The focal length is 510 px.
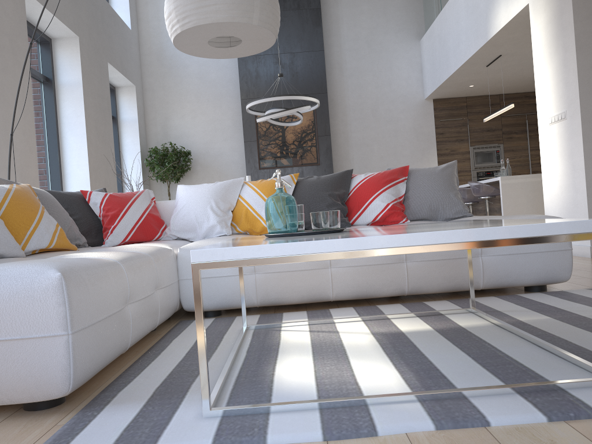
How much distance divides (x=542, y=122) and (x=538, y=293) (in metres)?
2.89

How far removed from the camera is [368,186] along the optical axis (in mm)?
3465

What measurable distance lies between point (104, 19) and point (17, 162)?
3.59 m

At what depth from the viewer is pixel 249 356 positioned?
1.89 metres

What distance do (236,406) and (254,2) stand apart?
1893mm

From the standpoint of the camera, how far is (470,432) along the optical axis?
1144mm

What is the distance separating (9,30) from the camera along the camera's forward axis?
475 cm

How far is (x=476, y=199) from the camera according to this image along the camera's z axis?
22.7ft

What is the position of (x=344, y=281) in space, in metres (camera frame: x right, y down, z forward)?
(0.26, 0.32, 2.78)

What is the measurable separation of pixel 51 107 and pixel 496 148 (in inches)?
284

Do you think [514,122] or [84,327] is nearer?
[84,327]

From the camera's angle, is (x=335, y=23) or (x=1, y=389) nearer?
(x=1, y=389)

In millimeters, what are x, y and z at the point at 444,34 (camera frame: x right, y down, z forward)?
(2259, -2847, 7779)

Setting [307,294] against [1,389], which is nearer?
[1,389]

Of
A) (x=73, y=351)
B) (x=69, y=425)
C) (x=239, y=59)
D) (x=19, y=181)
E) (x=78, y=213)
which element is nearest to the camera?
(x=69, y=425)

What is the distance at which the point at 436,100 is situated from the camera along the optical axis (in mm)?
9177

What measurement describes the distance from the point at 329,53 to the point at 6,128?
6004 millimetres

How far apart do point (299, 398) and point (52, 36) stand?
6.38 m

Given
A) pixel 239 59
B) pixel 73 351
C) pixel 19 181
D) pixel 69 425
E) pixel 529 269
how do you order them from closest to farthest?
pixel 69 425 < pixel 73 351 < pixel 529 269 < pixel 19 181 < pixel 239 59

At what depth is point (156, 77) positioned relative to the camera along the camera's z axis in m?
9.14

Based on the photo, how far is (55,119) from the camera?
6.33 meters

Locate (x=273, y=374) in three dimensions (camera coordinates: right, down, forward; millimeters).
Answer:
(-72, 491, 1651)

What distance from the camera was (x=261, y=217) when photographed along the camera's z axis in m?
3.37
